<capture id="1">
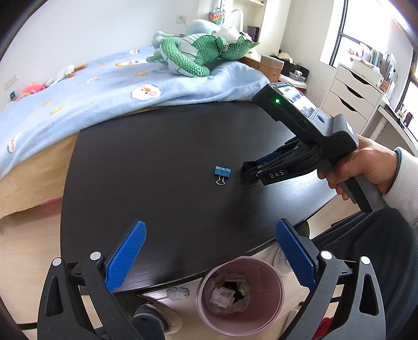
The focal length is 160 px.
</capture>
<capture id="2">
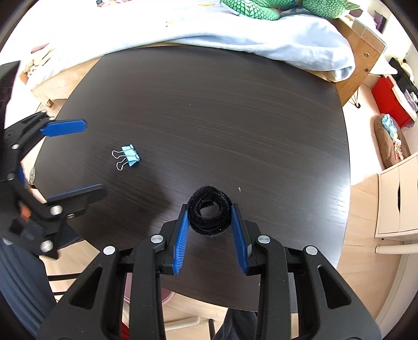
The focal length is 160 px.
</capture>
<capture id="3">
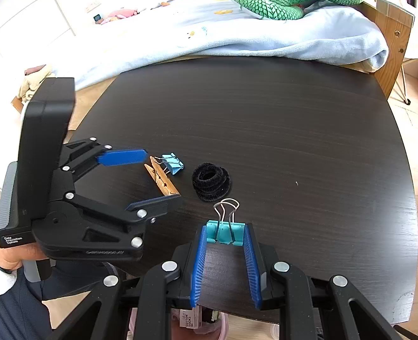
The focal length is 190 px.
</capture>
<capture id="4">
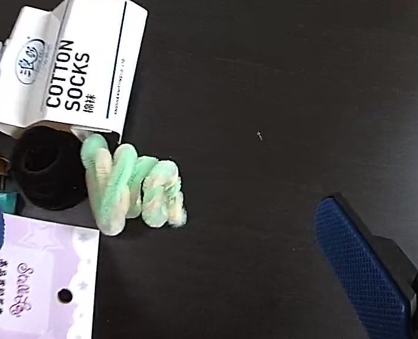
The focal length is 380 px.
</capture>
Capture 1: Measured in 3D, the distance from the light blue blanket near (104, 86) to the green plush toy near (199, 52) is 0.377 m.
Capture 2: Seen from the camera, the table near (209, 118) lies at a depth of 0.199 m.
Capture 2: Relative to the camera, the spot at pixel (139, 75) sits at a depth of 0.242 m.
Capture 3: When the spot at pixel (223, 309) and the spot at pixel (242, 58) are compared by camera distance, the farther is the spot at pixel (242, 58).
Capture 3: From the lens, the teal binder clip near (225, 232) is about 0.121 m away.
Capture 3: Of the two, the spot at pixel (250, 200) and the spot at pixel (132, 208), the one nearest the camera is the spot at pixel (132, 208).
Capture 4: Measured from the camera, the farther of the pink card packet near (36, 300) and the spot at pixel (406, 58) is the spot at pixel (406, 58).
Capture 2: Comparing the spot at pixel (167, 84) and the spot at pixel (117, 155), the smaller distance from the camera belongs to the spot at pixel (117, 155).
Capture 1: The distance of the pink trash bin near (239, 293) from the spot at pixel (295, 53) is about 2.094 m.
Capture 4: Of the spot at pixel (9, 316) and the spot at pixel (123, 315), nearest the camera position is the spot at pixel (9, 316).
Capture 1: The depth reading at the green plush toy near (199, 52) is 0.427 m.
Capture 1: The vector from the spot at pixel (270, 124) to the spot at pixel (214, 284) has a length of 0.510 m.
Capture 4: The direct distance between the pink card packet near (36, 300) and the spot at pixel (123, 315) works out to 0.038 m.
